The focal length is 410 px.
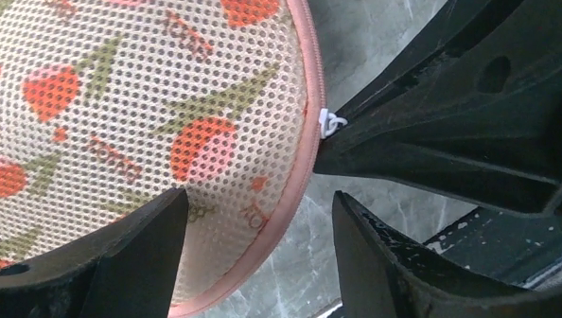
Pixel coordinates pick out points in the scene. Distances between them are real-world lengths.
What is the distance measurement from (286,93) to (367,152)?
34 mm

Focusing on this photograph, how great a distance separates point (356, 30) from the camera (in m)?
0.220

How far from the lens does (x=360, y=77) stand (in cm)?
22.6

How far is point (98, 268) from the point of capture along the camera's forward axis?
0.253ft

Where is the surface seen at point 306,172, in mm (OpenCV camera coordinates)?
(9, 5, 143)

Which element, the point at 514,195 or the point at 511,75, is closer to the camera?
the point at 511,75

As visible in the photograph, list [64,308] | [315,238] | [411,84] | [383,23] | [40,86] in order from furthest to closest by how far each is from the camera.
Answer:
[315,238] → [383,23] → [40,86] → [411,84] → [64,308]

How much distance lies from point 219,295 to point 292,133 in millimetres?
68

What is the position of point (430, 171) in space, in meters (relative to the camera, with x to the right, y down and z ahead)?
(0.051, 0.004, 0.141)

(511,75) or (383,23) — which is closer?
(511,75)

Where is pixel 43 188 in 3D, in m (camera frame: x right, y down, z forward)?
(-0.094, 0.012, 0.159)

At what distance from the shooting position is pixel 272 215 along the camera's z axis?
5.74 inches

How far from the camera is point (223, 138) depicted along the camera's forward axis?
0.144m

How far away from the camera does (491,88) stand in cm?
9.3

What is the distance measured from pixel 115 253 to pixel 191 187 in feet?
0.215

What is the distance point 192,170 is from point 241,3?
0.204 ft

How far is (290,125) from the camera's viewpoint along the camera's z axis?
14.1 cm

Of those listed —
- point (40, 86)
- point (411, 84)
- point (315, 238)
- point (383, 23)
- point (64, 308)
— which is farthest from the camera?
point (315, 238)

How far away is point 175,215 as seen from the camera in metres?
0.129

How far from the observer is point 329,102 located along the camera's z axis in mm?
228

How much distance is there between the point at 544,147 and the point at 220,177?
4.02 inches

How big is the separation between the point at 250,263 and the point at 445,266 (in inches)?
3.26

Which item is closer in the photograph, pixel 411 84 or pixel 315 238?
pixel 411 84
